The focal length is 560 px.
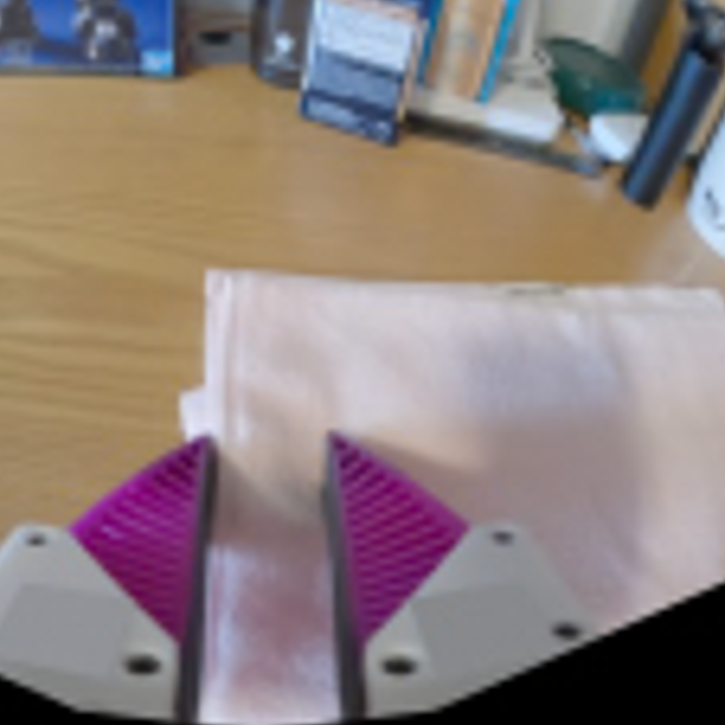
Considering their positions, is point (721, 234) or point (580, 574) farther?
point (721, 234)

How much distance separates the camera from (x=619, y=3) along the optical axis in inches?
18.91

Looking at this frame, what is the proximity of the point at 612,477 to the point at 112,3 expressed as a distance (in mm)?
403

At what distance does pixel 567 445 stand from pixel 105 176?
280 mm

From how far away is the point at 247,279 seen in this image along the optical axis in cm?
25.9

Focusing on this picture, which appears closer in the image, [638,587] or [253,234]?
[638,587]

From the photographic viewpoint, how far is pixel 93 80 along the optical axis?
33.2 centimetres

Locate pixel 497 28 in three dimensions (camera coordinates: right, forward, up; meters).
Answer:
(0.100, 0.320, 0.213)

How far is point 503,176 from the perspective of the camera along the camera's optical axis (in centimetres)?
36.0

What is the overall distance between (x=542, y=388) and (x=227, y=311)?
0.150m

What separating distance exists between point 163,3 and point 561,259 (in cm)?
30.4

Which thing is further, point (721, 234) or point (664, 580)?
point (721, 234)

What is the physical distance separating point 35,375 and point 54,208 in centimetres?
10.7

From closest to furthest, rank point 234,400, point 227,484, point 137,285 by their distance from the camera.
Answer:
point 227,484
point 234,400
point 137,285

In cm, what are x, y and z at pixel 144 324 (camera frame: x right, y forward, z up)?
(-9.6, 23.6, 1.5)

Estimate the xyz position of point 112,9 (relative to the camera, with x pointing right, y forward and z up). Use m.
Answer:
(-0.161, 0.289, 0.229)

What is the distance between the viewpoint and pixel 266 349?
239mm

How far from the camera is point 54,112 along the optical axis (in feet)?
1.000

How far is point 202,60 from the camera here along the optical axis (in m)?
0.370

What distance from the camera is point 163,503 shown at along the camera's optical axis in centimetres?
12.1

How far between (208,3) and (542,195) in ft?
1.172

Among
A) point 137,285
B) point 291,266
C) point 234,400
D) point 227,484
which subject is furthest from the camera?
point 291,266

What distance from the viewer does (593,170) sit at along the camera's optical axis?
15.49 inches
